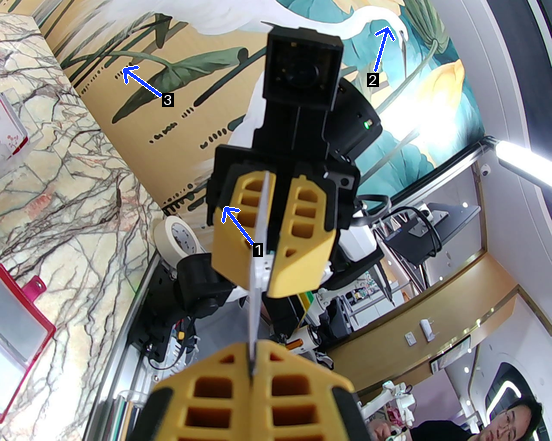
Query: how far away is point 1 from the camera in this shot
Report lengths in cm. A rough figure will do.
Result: The camera is 14 centimetres from point 1.
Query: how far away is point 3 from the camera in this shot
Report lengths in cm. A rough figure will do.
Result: 58 centimetres.
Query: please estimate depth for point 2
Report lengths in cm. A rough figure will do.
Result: I'd say 54 centimetres.
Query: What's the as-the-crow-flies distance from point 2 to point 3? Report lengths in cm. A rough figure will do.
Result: I'd say 66 centimetres.
